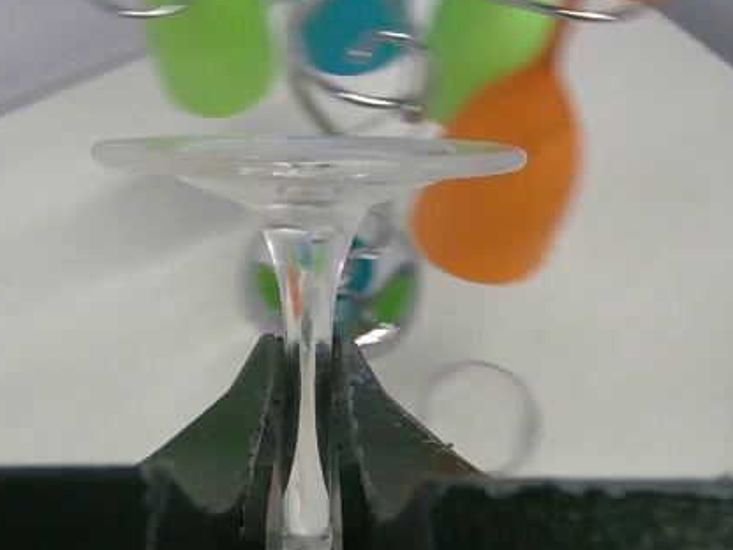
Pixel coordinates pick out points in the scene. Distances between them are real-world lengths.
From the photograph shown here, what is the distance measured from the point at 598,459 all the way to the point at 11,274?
0.49 meters

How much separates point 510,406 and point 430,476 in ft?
0.85

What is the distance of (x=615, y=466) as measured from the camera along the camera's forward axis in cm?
52.5

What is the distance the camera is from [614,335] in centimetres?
58.0

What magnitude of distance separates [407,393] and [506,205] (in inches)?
9.29

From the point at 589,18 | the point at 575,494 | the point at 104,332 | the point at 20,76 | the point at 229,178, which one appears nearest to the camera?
the point at 575,494

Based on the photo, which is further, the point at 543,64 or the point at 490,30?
the point at 490,30

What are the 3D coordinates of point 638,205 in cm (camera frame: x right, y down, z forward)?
(24.9, -6.4, 65.3)

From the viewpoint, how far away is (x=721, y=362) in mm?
576

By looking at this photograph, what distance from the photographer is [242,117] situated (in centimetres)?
67.1

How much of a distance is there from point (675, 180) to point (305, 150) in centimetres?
63.7

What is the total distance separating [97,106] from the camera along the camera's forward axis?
66.5 cm

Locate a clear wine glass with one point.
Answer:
(307, 198)

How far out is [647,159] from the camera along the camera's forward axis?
683 millimetres

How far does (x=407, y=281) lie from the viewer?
573 millimetres

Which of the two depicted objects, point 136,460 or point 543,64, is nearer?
point 543,64

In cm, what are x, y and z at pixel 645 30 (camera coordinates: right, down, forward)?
(30.8, -27.1, 78.2)

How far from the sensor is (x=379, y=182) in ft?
0.37
